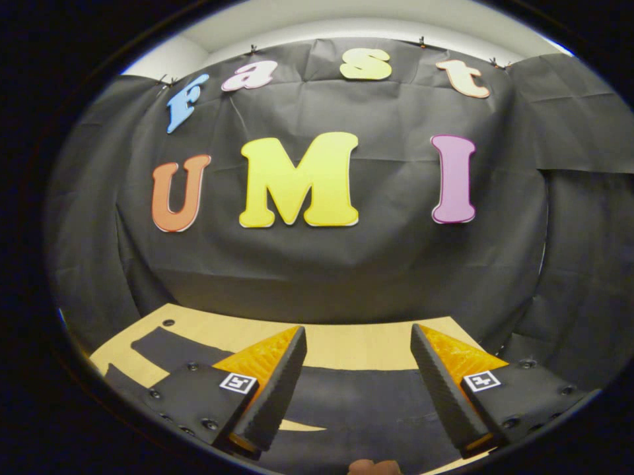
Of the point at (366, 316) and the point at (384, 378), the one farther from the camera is the point at (366, 316).
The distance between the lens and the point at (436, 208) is 0.547 m.
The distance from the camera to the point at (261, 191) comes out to 0.602 m.
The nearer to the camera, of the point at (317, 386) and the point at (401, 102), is the point at (317, 386).
